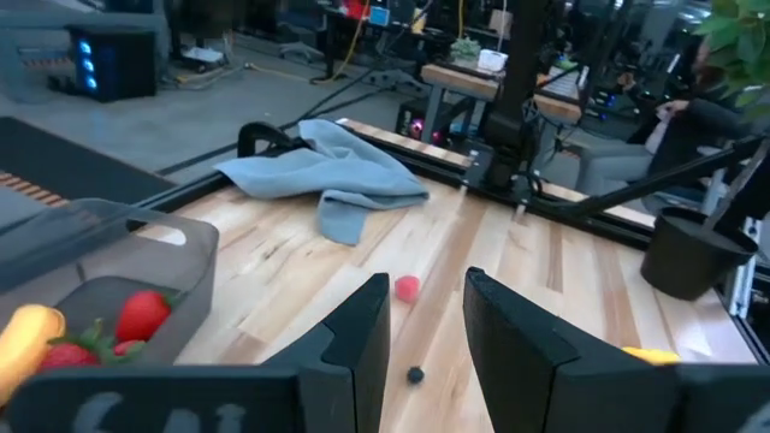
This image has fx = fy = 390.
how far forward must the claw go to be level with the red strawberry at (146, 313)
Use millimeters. 167mm
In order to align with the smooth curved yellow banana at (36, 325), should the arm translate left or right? Left
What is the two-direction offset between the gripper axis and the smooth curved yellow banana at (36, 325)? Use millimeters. Left 271mm, then down 115mm
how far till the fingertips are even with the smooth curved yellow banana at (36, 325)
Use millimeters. 144mm
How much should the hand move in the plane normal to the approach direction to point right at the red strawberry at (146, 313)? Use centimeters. Left 20.5cm, then down 12.0cm
